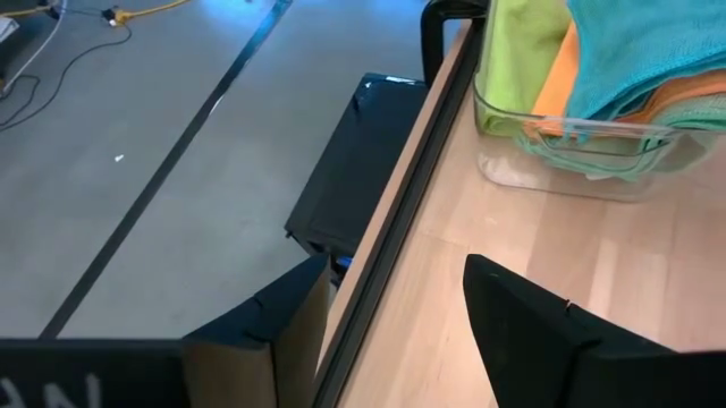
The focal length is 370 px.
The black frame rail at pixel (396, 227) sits 20.7 cm from the gripper's fingertips.
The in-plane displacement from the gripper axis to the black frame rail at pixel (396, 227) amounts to 1.5 cm to the right and 6.8 cm down.
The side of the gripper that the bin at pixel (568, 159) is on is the right.
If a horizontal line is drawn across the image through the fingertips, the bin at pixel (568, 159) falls above it.
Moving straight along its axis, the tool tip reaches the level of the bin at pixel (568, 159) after 18.9 cm.
